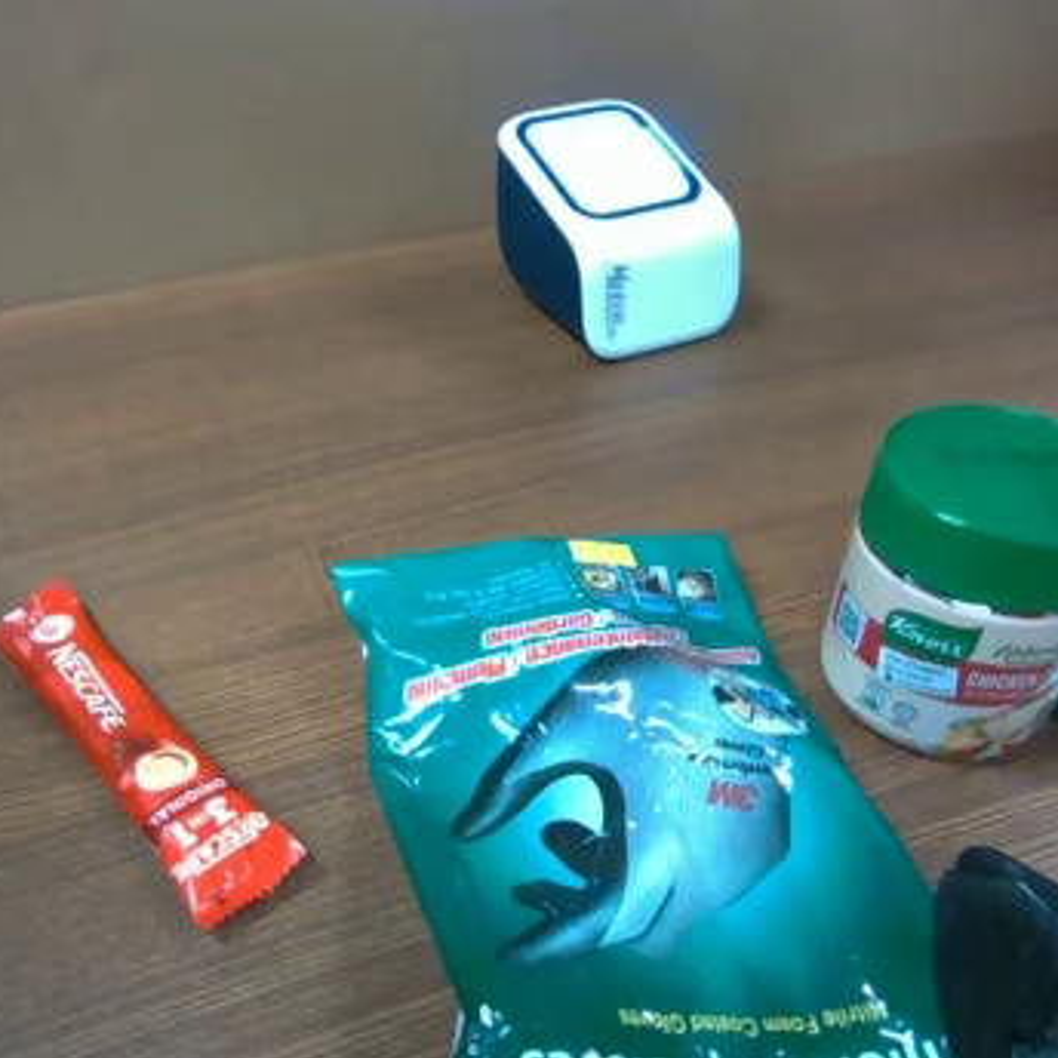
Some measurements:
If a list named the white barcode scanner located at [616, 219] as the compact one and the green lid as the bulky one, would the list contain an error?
yes
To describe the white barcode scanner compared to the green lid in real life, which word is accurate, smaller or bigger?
bigger
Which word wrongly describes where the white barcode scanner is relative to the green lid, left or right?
right
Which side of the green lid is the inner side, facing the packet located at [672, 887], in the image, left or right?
left
